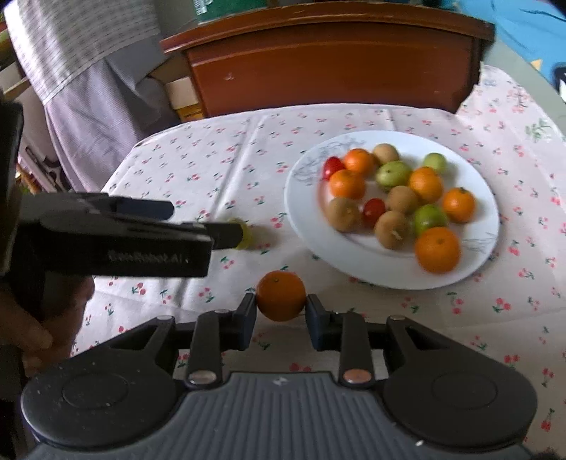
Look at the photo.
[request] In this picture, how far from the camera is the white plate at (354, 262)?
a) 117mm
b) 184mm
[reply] b
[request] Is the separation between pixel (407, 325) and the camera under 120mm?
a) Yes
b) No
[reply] a
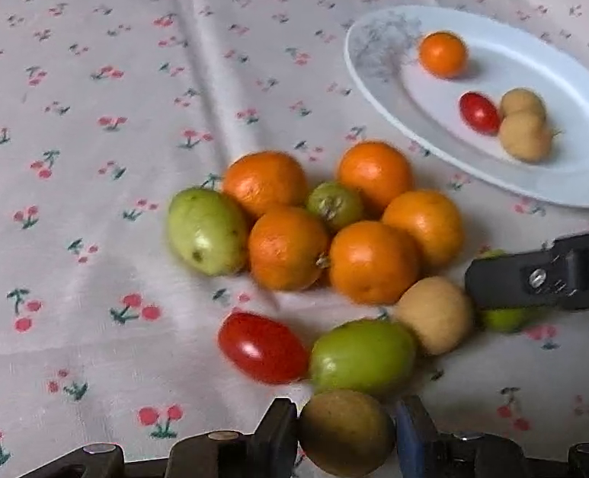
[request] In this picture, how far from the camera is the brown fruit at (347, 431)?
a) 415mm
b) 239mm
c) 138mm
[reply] c
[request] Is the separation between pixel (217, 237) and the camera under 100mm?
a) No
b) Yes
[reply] a
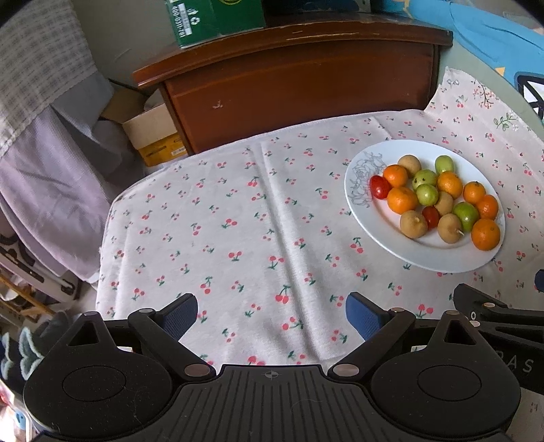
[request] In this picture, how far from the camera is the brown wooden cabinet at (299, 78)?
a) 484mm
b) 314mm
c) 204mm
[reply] b
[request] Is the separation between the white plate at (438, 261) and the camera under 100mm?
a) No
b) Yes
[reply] a
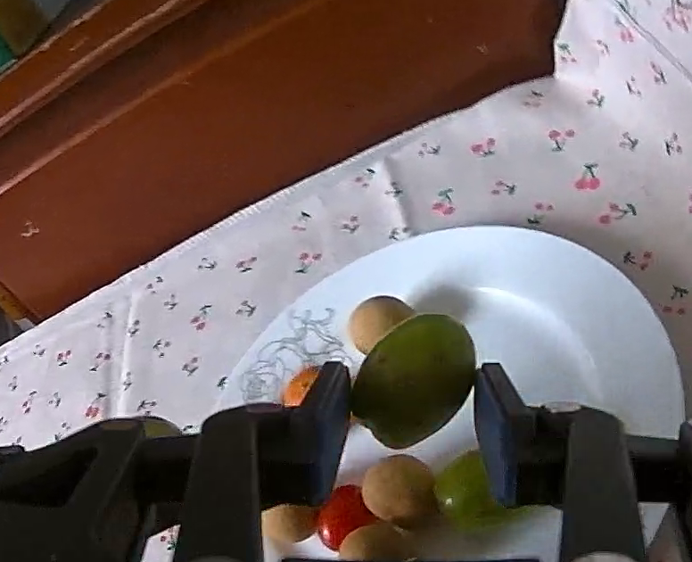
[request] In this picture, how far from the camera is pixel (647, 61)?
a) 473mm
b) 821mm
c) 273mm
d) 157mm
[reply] c
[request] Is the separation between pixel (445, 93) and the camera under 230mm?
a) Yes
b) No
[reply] b
